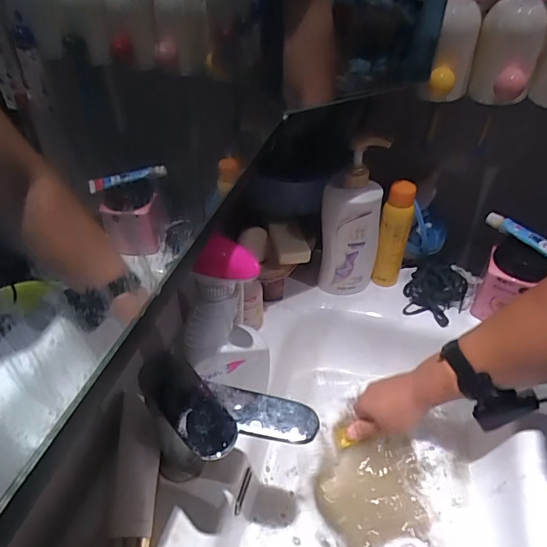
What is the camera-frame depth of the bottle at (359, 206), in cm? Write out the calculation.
Opposite edges: (361, 137), (340, 294)
Physical size across the view: about 23.1 cm
Size in the image = sqrt((361 - 340)^2 + (294 - 137)^2) = 158 px
Focal length: about 420 px
Depth = focal length * physical size / size in the image = 420 * 23.1 / 158 = 61.4 cm
